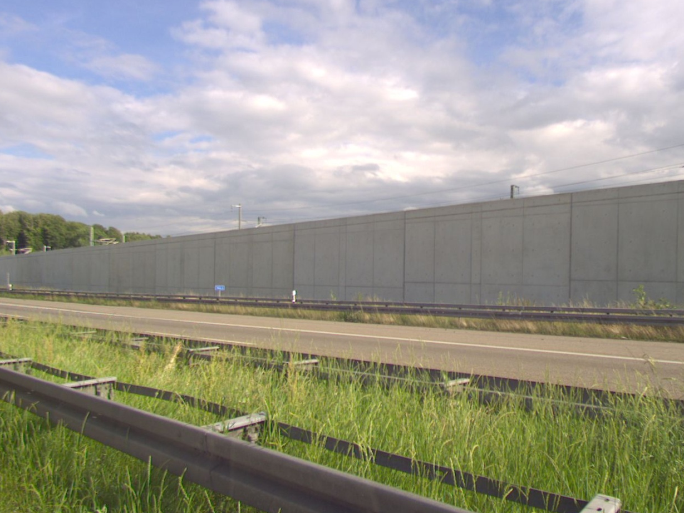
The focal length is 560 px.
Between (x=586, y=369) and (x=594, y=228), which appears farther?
(x=594, y=228)

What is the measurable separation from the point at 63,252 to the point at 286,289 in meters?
42.4

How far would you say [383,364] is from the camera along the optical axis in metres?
11.0

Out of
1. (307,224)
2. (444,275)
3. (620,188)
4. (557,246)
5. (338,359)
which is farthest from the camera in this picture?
(307,224)

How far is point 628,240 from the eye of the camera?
22.4 metres

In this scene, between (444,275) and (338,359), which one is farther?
(444,275)

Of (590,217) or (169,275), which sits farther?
(169,275)

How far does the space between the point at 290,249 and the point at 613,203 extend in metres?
22.2

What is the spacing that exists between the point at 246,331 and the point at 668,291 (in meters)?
16.7

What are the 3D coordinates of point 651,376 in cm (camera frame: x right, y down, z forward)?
(537, 203, 905)

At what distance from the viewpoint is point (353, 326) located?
23.8 meters

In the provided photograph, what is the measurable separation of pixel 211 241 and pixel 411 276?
21141mm

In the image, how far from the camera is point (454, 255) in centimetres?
2899

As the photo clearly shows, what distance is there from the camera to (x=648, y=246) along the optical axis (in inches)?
861

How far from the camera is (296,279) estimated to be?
38541 mm

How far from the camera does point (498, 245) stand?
2708 cm

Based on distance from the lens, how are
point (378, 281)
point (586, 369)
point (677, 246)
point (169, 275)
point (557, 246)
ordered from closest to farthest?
point (586, 369) → point (677, 246) → point (557, 246) → point (378, 281) → point (169, 275)

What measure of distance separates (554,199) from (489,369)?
17117 millimetres

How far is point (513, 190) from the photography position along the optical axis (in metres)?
63.7

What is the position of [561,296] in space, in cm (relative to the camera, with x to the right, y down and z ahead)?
(1013, 178, 2455)

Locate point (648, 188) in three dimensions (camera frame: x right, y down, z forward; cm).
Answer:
(1281, -276, 2197)

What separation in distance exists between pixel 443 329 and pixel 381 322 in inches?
133

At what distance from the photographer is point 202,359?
700 centimetres
